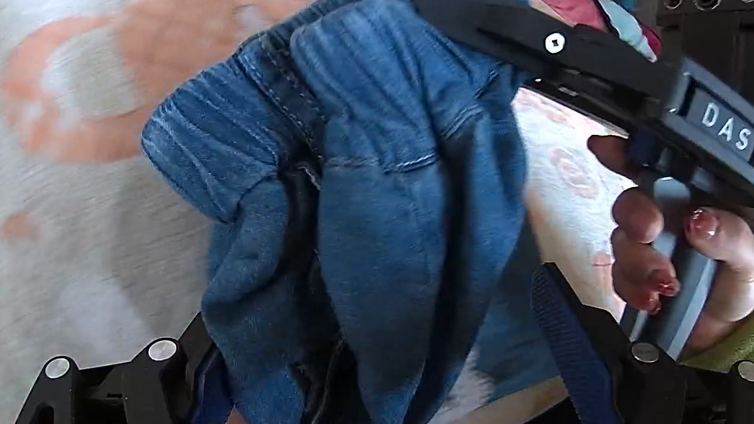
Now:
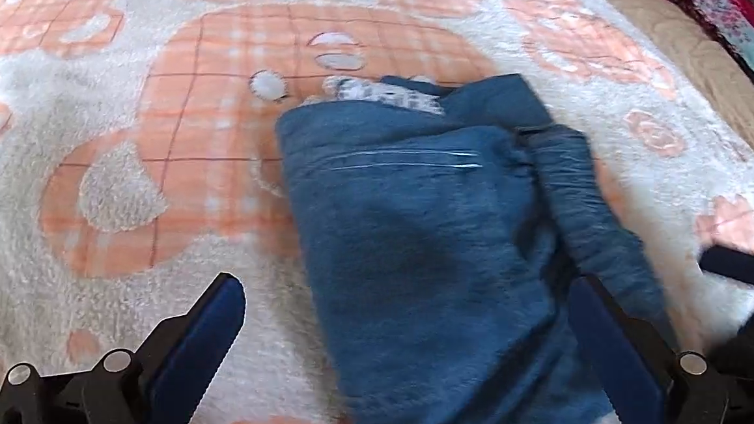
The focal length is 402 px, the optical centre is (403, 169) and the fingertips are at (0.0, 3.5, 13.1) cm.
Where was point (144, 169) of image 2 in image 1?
[121, 62]
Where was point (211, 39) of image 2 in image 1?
out of view
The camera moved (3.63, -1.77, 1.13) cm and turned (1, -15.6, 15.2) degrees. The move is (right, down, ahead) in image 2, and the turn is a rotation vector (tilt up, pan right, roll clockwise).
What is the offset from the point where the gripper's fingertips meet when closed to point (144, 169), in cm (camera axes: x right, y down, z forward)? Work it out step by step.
Same point in image 1: (121, 62)
Lens distortion: too large to triangulate
Depth ≈ 18.3 cm
Right of the camera ≈ -13.9 cm
Down from the camera ≈ 0.0 cm
Offset = (right, down, depth) - fingertips = (-13.9, 0.0, 18.3) - (0.0, 3.5, 13.1) = (-13.9, -3.5, 5.2) cm
Between the fingers? no
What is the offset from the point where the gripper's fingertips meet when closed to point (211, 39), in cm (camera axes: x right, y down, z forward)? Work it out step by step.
Same point in image 1: out of view, so can't triangulate
Depth ≈ 26.9 cm
Right of the camera ≈ -14.6 cm
Down from the camera ≈ -9.9 cm
Offset = (right, down, depth) - fingertips = (-14.6, -9.9, 26.9) - (0.0, 3.5, 13.1) = (-14.6, -13.4, 13.8) cm
Between the fingers? no
